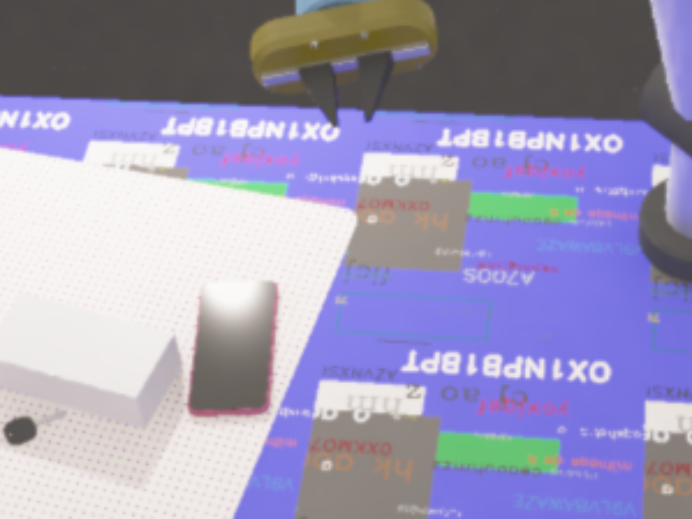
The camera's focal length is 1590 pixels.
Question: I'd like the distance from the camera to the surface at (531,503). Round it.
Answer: 1.3 metres

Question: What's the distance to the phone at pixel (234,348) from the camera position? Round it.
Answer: 1.4 metres

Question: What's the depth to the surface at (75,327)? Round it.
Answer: 1.4 metres

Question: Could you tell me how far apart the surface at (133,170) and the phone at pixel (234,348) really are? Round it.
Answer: 0.3 metres

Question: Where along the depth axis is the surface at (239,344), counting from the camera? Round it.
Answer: 1.4 metres

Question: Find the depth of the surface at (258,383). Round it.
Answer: 1.4 metres

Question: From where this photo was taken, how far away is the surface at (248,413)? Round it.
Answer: 1.4 metres

